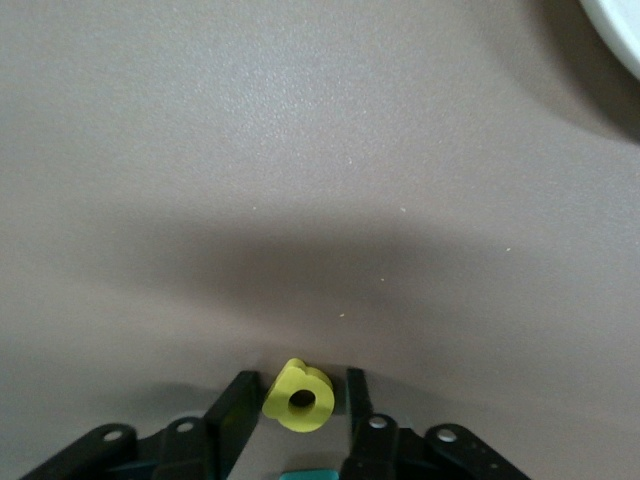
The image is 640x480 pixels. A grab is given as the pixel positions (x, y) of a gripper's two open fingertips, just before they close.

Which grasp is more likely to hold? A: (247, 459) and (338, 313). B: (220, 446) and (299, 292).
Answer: A

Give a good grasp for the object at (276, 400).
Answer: [[246, 369], [354, 418]]

